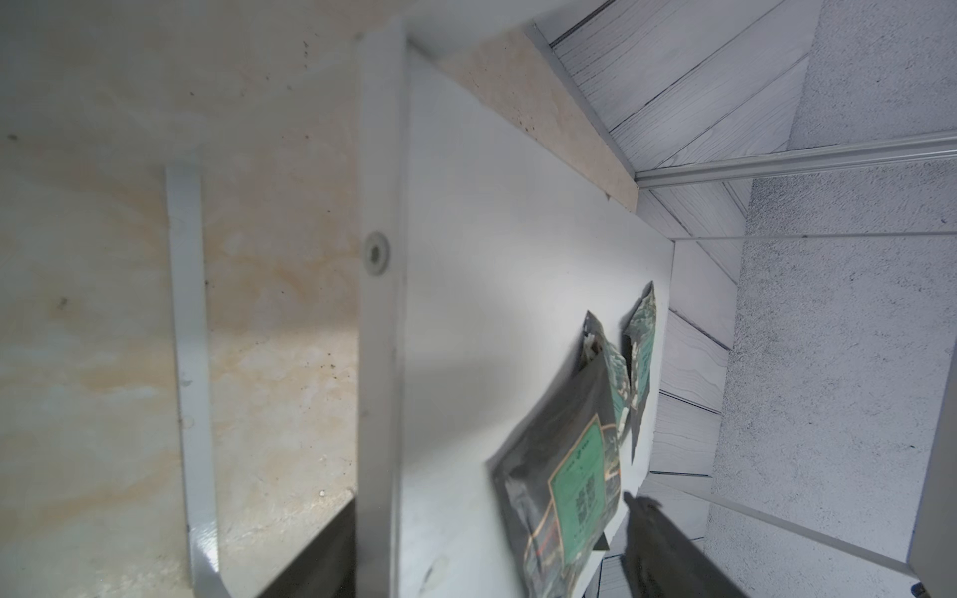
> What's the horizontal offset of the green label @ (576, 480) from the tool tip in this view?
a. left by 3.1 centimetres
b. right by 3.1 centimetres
b. right by 3.1 centimetres
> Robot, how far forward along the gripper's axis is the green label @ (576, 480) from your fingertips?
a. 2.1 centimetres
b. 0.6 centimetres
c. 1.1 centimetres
a. 2.1 centimetres
